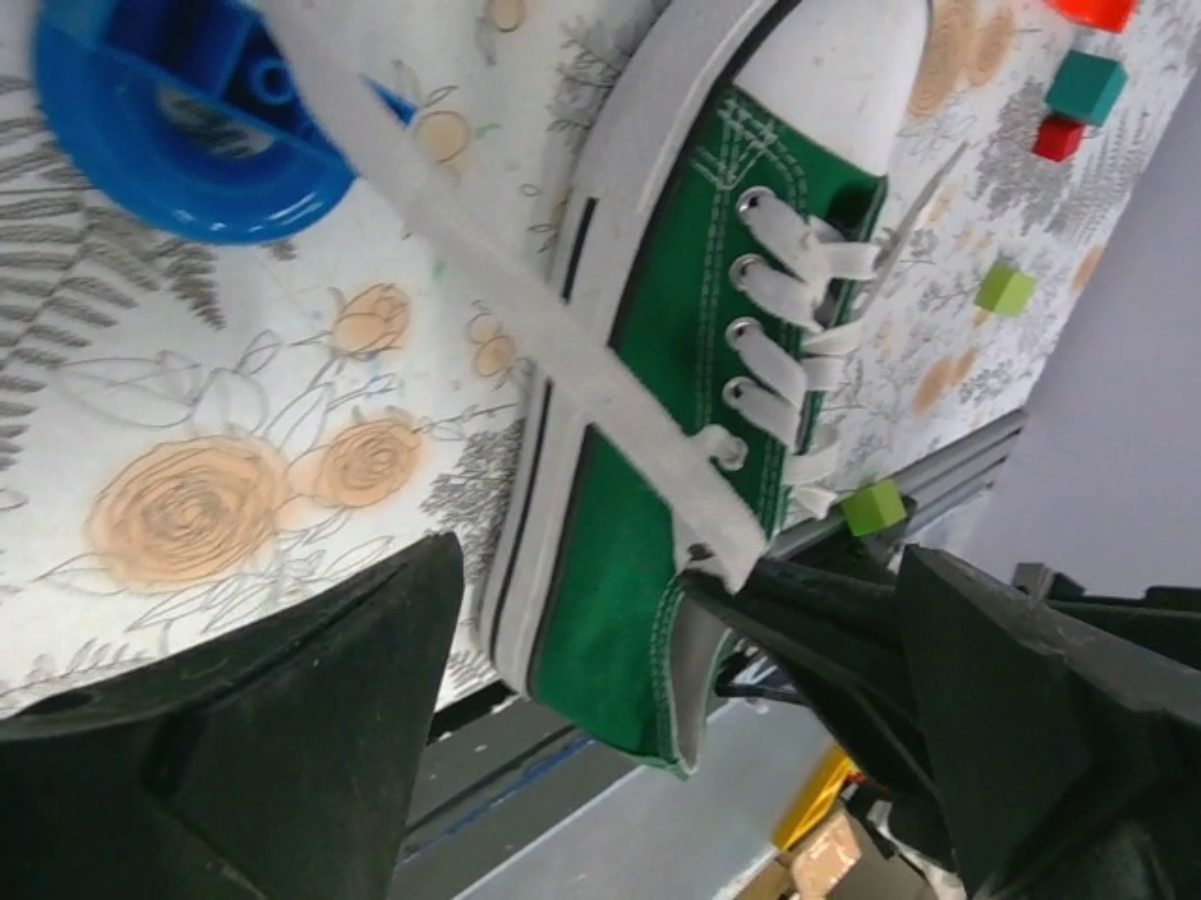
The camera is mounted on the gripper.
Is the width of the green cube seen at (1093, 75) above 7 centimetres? no
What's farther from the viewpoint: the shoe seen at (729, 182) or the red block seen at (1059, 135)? the red block
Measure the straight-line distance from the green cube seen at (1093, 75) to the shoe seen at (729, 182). 28.3 centimetres
